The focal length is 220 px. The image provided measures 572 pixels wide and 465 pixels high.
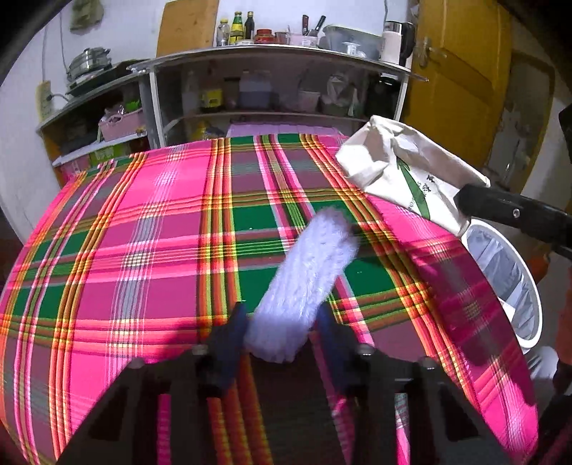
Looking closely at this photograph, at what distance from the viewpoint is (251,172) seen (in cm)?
25.1

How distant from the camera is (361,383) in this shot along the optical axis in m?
0.06

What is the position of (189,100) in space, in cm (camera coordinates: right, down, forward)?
(-46.0, -73.2, 82.1)

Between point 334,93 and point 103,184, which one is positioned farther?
point 334,93

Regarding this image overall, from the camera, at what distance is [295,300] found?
110mm

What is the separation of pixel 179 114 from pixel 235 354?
1.17 metres

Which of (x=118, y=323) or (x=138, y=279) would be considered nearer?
(x=118, y=323)

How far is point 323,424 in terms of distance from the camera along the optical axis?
0.292 ft

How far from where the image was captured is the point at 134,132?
0.64m

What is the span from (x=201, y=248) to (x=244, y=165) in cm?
14.3

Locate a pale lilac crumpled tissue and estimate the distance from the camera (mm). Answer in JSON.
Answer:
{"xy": [307, 275], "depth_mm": 121}

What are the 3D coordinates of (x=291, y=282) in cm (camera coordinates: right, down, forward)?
(0.4, 1.7, 11.7)

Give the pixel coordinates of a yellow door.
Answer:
(460, 79)

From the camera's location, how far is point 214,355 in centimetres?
7.1

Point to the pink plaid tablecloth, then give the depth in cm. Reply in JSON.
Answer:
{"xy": [143, 229], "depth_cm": 17.8}

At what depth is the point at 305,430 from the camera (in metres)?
0.09

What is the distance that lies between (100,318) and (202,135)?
1160 millimetres

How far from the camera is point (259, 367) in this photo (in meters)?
0.11

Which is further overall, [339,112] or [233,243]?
[339,112]

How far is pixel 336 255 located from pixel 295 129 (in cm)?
96.4
